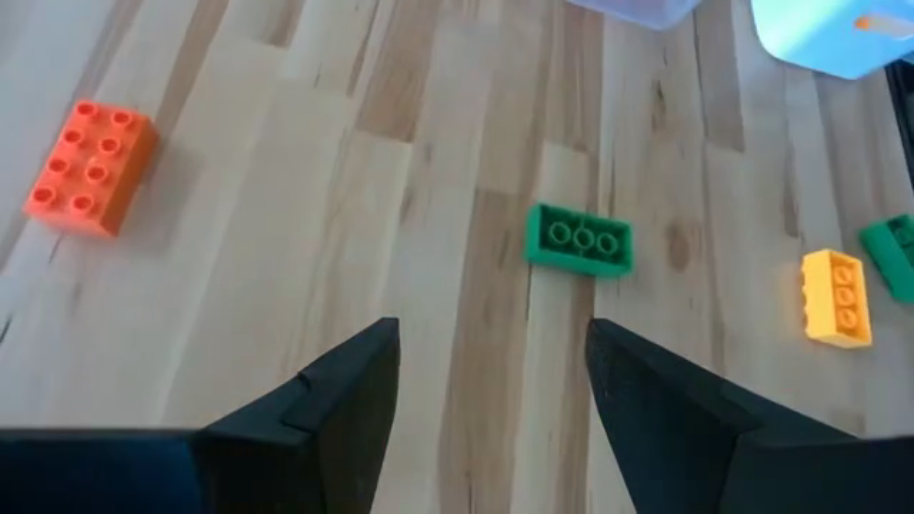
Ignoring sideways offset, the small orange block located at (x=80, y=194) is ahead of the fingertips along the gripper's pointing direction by 11.6 centimeters.
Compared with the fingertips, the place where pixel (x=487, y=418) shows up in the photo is lower.
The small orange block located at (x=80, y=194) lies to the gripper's left.
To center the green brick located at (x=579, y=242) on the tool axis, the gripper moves 6.4 centimeters right and 3.2 centimeters down.
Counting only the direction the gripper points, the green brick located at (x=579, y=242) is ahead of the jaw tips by 18.1 centimeters.
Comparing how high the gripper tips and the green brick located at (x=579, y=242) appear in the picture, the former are lower.
